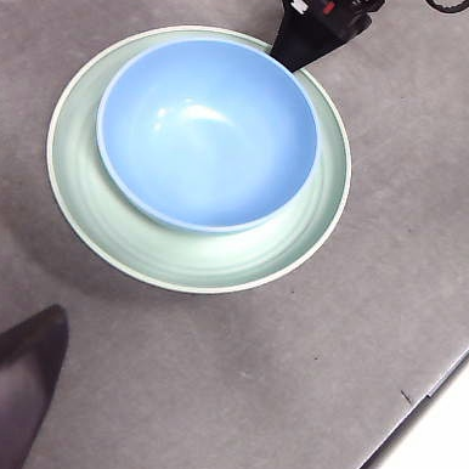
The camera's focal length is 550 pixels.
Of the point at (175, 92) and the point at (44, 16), the point at (44, 16) is lower.
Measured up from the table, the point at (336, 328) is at 0 in.
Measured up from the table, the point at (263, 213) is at 1 in.
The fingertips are 9 in off the table.
